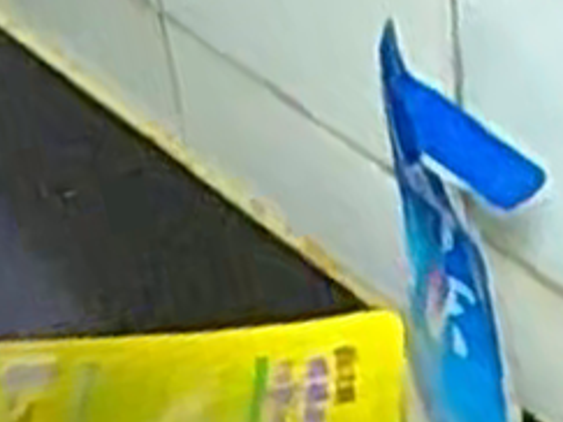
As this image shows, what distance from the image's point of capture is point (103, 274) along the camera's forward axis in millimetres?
939

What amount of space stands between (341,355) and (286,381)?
25 mm

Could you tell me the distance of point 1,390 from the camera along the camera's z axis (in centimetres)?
74.4

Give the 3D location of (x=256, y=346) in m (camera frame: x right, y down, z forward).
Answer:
(-0.010, 0.055, 0.749)

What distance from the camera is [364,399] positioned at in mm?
720

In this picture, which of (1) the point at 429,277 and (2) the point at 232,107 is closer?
(1) the point at 429,277

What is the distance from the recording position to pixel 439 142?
577mm

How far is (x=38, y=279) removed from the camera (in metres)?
0.96

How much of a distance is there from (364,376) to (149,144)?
0.21m

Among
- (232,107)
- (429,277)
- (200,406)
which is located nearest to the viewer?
(429,277)

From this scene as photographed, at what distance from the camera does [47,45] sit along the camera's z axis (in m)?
0.95

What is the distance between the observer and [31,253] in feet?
3.16

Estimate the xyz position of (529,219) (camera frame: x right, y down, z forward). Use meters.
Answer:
(0.092, 0.003, 0.676)

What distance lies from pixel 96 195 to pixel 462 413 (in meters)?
0.34

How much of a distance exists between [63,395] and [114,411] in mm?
24

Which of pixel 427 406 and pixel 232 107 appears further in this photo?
pixel 232 107

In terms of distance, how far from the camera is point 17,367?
75.2cm

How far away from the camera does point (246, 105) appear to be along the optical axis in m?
0.85

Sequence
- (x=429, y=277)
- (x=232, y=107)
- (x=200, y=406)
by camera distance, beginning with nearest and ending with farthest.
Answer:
(x=429, y=277)
(x=200, y=406)
(x=232, y=107)

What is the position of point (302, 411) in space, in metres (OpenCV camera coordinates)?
(0.008, 0.079, 0.722)

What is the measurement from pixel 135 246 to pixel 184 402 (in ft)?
0.69
